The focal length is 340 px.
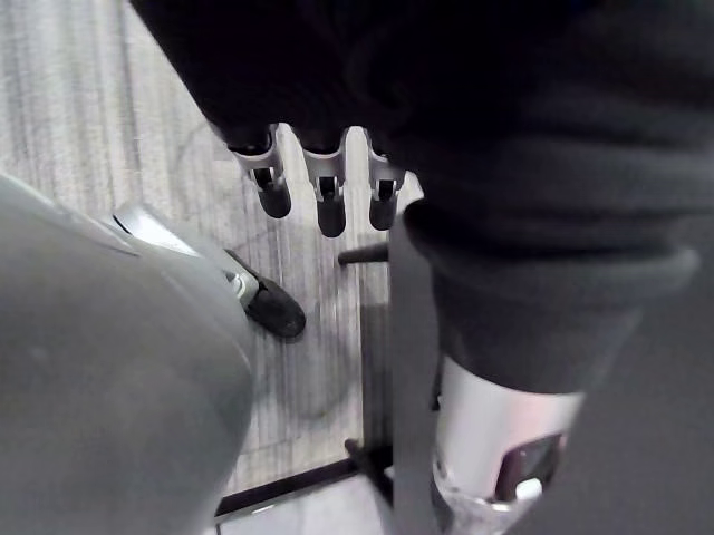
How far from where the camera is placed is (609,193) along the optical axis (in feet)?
0.147

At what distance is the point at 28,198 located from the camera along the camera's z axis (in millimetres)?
138

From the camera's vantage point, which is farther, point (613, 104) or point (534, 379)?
point (534, 379)

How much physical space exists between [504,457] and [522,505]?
0.025 metres

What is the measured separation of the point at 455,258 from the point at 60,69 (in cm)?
69.3

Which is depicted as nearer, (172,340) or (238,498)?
(172,340)

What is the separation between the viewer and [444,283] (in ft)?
0.211

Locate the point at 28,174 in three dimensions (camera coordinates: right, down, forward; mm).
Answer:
(-481, -150, 470)

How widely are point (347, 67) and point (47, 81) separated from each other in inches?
26.29

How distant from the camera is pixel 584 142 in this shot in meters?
0.042

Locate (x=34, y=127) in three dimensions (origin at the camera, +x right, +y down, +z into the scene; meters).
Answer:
(-0.474, -0.217, 0.470)

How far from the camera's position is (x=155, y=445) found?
0.316 ft

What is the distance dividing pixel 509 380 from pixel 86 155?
0.653 m

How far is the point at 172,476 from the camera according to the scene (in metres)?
0.100

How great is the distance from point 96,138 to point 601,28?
2.169ft

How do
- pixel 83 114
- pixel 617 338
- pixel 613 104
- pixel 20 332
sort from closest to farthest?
pixel 613 104 → pixel 617 338 → pixel 20 332 → pixel 83 114

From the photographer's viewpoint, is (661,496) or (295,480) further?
(295,480)

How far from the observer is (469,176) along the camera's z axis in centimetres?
5.0

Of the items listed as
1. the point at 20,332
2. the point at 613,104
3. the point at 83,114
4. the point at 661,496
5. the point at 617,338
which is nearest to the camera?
the point at 613,104

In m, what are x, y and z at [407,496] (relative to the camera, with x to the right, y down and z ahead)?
(0.064, 0.329, 0.505)

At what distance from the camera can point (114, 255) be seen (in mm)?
151

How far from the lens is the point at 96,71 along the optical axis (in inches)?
19.57

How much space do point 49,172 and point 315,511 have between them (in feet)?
2.209
